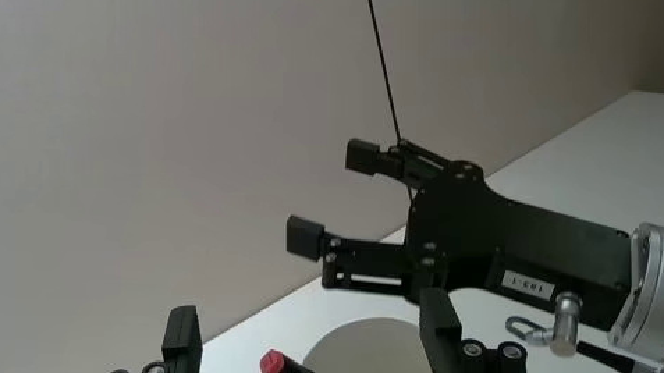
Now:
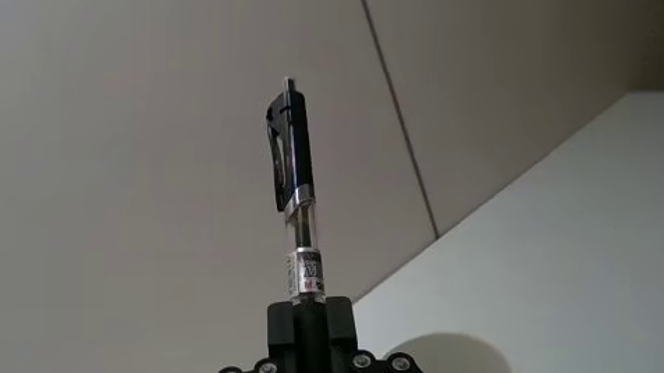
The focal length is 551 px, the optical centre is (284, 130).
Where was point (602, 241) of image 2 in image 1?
hidden
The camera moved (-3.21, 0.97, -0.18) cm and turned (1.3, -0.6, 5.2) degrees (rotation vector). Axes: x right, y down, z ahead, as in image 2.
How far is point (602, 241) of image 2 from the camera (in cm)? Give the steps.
In image 1: hidden, so can't triangulate
Depth by eye ~ 53.0 cm
